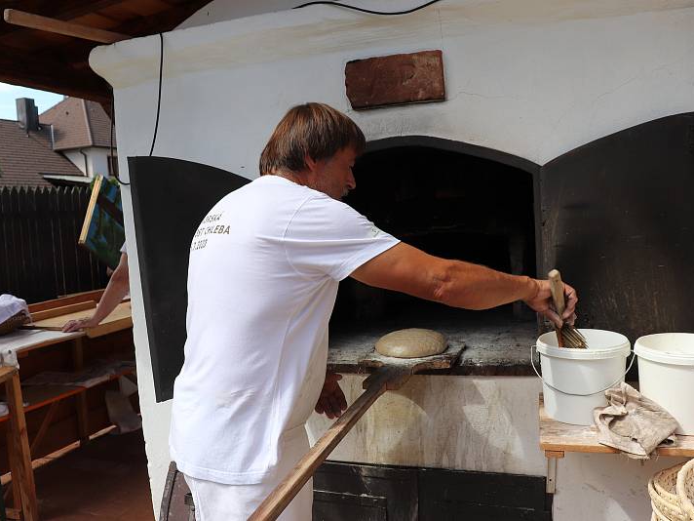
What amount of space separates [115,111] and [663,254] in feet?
7.32

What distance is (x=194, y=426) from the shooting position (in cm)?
168

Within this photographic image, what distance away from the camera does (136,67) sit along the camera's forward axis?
2588 millimetres

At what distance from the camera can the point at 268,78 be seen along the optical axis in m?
2.48

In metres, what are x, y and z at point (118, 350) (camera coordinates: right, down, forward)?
(-2.00, 0.79, 5.42)

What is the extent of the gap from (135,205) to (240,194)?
101cm

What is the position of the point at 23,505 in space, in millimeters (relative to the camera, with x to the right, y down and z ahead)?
(-1898, 1439, 3641)

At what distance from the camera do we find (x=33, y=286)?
6.49 meters

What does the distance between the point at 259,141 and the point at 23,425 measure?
238 cm

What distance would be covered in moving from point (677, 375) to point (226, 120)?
6.10ft

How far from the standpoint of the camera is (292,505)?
176 cm

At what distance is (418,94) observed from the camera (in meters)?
2.26

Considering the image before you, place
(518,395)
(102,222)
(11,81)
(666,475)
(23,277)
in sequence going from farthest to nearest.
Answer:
(23,277)
(102,222)
(11,81)
(518,395)
(666,475)

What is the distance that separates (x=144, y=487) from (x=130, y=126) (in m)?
2.52

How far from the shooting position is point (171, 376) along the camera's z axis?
2.64 m

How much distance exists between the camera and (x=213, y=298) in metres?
1.63

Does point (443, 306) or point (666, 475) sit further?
point (443, 306)

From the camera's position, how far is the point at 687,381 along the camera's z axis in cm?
175

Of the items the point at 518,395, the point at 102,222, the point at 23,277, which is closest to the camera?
the point at 518,395

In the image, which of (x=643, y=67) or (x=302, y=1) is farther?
(x=302, y=1)

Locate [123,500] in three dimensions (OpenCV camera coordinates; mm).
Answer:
(-1399, 1502, 3883)

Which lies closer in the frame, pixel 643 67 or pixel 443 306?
pixel 643 67

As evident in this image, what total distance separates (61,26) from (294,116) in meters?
1.09
